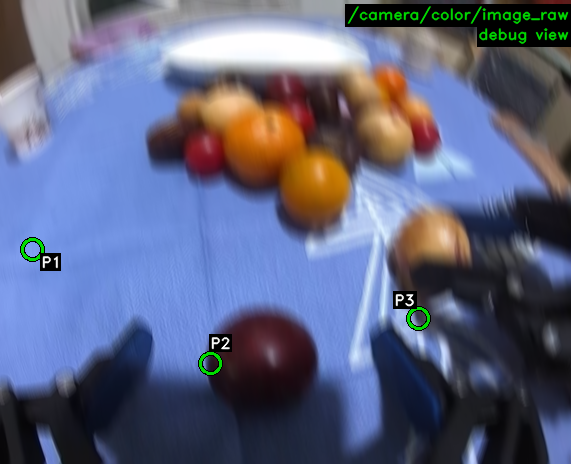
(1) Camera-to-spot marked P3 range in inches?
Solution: Roughly 4.6in from the viewpoint.
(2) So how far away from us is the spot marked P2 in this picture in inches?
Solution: Its depth is about 3.0in.
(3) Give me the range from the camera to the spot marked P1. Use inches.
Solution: 4.6in or so.
